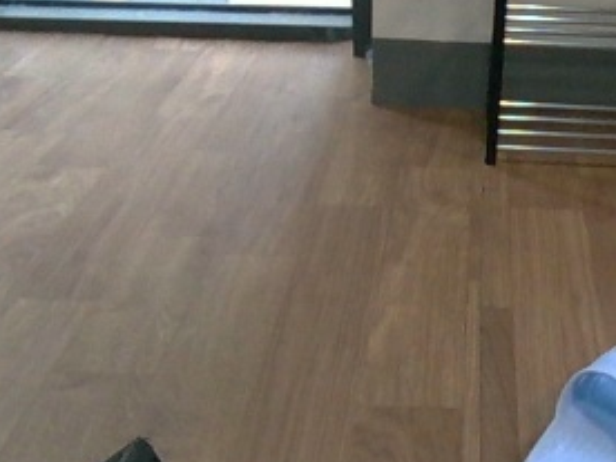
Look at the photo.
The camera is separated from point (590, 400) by 79.6 cm.
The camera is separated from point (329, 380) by 90.1 cm.
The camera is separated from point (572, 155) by 133.6 cm.
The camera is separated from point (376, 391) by 87.6 cm.
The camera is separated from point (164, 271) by 112.0 cm.
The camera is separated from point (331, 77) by 170.4 cm.
